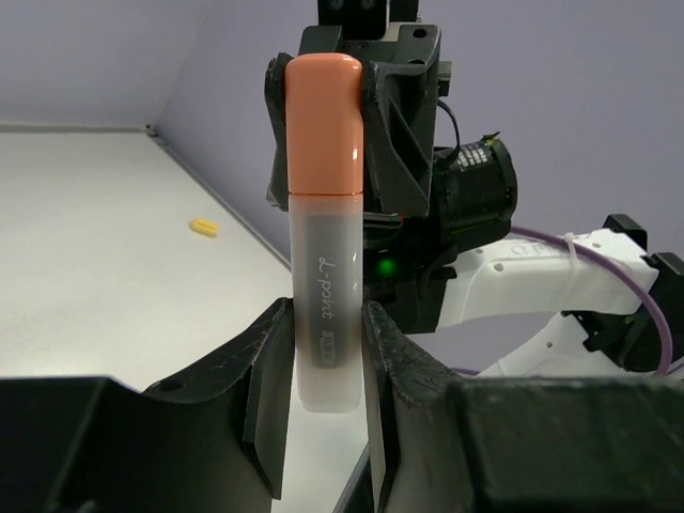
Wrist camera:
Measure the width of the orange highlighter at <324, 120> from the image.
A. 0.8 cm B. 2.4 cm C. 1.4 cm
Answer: B
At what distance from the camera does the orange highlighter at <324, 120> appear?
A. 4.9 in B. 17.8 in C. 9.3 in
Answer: A
